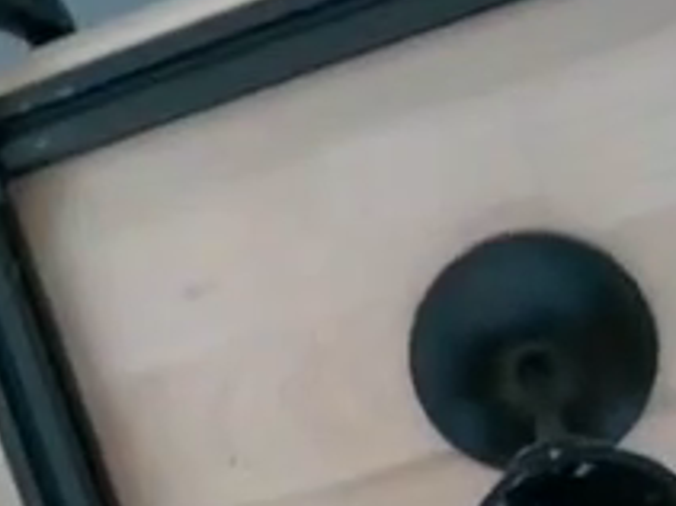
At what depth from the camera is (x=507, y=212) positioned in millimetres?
281

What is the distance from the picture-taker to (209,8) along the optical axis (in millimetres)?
274

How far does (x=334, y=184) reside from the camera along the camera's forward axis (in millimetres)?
287

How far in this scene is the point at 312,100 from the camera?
28.7 cm

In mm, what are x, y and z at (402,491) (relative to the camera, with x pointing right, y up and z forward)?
(18, -68, 290)

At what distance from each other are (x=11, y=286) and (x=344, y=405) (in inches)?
3.77

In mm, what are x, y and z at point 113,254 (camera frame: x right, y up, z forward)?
(-63, -1, 298)

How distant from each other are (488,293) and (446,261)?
1.6 cm

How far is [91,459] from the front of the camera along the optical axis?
28.6 cm

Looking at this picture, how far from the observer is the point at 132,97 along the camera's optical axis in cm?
27.6

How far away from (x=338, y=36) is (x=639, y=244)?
0.096 metres

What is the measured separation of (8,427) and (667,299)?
0.181m

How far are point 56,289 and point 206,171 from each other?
0.185 ft

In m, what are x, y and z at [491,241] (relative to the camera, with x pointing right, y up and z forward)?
(0.041, 0.002, 0.280)

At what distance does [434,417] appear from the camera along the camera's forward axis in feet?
0.922

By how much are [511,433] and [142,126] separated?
12.7 centimetres

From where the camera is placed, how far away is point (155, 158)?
293 millimetres

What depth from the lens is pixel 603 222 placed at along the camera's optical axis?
0.911 feet
